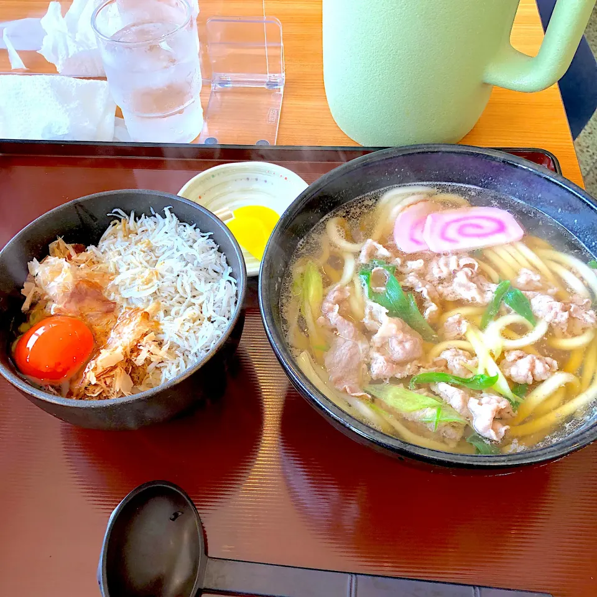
**Question:** From the camera, how far is the small white dish? Round it. Write numbers in words.
**Answer:** Fifty-three centimetres.

**Question:** For a 7 centimetres opening, is the yellow pickled radish narrow enough? Reply YES or NO.
**Answer:** YES.

**Question:** Does the small white dish surpass 4.8 centimetres in width? Reply YES or NO.
**Answer:** YES.

**Question:** Give your best guess for how wide the raw egg yolk at <54, 349> is. Round it. Write numbers in words.
**Answer:** Four centimetres.

**Question:** Let me check the distance from the yellow pickled radish at <253, 227> to the raw egg yolk at <54, 349>. Round it. Write numbers in words.
**Answer:** Fifteen centimetres.

